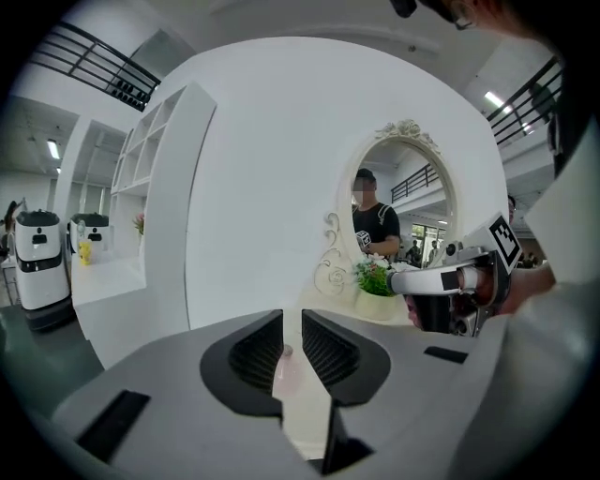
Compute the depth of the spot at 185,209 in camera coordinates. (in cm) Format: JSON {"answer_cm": 68.0}
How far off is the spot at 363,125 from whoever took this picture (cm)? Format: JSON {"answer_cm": 47.9}
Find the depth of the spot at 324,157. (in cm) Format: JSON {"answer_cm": 52.6}
